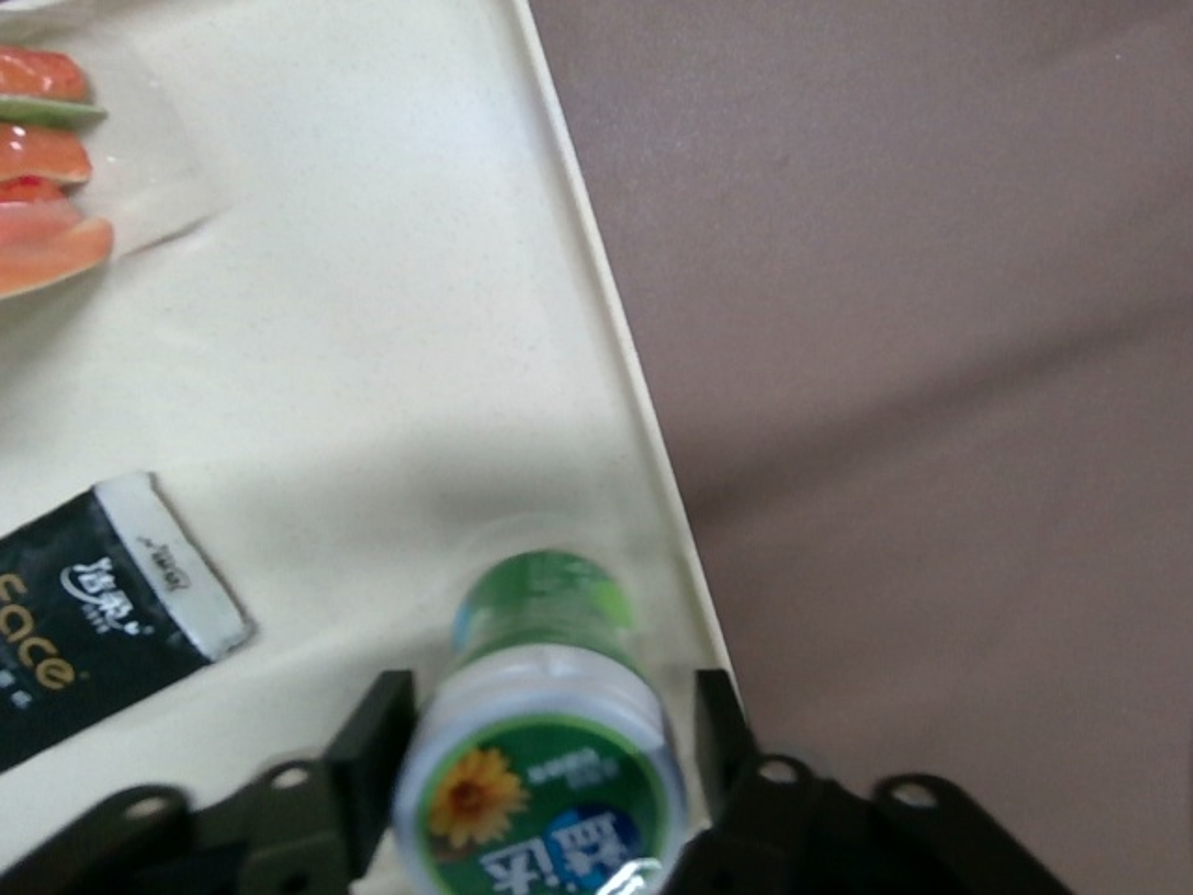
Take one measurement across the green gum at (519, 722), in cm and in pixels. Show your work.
Physical size ≈ 4.6 cm
Edge pixels: (420, 722), (668, 722)
Size in the image = 668 - 420 = 248 px
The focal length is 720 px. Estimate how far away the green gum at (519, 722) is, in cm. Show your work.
Depth = focal length × physical size / size in the image = 720 × 4.6 / 248 = 13.4 cm
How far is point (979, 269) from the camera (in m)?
0.20
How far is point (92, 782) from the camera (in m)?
0.21
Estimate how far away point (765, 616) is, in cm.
21.2
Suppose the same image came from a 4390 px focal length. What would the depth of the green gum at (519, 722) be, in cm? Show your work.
Depth = focal length × physical size / size in the image = 4390 × 4.6 / 248 = 81.4 cm
